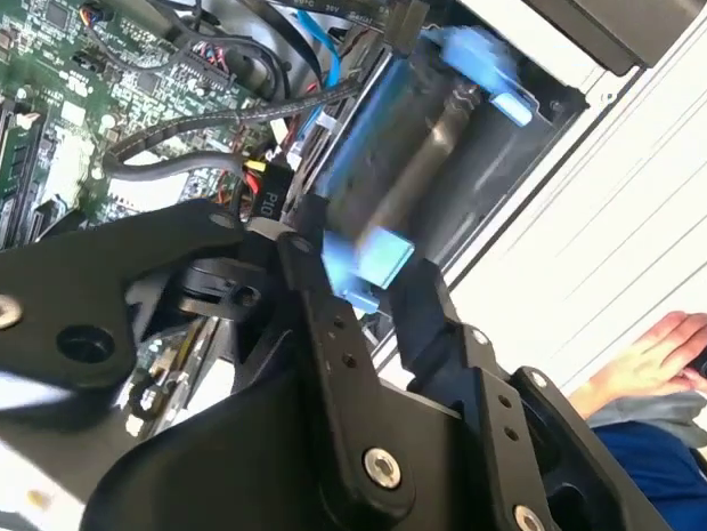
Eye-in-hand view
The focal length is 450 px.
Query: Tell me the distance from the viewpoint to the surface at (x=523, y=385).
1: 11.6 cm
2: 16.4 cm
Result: 1
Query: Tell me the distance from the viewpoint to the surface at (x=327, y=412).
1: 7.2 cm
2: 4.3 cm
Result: 1
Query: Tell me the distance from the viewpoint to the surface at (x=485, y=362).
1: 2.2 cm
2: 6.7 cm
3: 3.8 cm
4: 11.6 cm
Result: 4
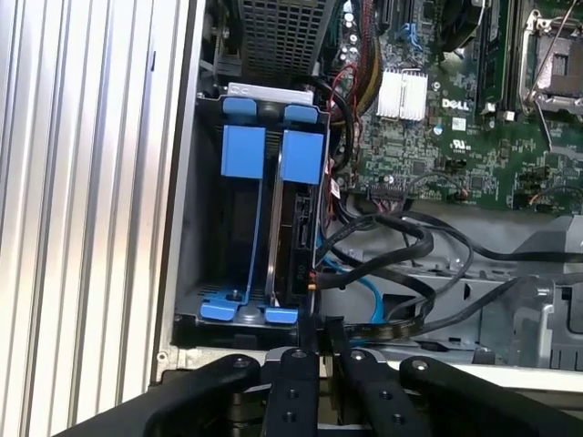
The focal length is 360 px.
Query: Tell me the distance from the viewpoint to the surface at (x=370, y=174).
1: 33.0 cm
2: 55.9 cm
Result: 1
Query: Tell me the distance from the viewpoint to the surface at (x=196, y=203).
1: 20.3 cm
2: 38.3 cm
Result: 1
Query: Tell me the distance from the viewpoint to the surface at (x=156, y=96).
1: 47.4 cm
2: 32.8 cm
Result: 2
